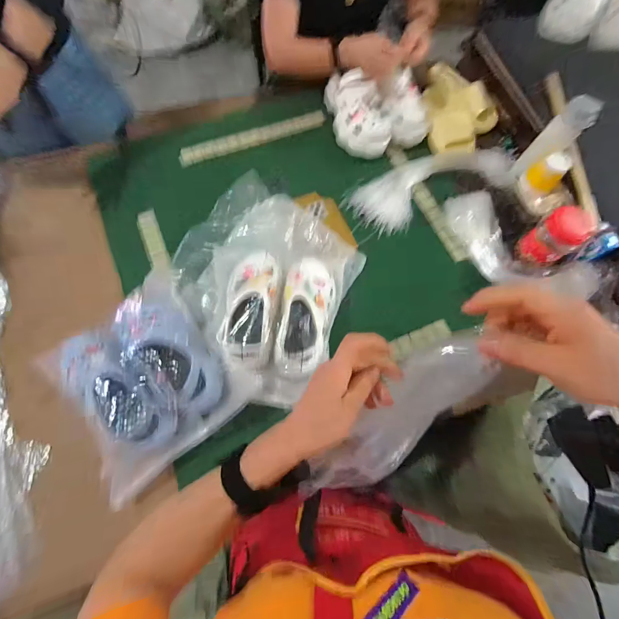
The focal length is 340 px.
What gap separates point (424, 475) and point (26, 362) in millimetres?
1098

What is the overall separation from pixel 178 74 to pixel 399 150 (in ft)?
6.00

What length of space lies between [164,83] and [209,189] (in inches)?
63.02

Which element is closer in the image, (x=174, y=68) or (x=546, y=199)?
(x=546, y=199)

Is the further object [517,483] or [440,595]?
[517,483]

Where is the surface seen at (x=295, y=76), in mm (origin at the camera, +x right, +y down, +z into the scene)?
(-40, -674, 973)

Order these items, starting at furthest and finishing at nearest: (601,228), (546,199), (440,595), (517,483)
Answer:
(546,199) → (601,228) → (517,483) → (440,595)

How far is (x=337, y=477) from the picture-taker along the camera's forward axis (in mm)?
448

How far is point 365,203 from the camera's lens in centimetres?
84.3

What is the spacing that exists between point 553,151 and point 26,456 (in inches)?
50.58

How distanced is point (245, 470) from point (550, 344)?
0.26 metres

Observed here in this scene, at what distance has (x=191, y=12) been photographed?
78.85 inches

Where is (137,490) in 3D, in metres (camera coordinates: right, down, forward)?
(-0.303, 0.319, 0.593)

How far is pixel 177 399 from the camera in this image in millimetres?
583

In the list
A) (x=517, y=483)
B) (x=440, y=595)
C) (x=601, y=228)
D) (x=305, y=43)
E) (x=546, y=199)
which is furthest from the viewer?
(x=305, y=43)

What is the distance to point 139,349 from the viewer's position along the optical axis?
586 millimetres

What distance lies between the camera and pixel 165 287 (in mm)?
703

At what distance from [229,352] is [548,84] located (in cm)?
108.4

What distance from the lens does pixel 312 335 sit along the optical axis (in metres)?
0.63

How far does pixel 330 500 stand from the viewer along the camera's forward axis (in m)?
0.63

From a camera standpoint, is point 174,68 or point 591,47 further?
point 174,68

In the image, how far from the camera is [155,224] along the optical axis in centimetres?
79.5

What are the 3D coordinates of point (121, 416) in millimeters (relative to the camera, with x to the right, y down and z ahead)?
(-317, 181, 568)
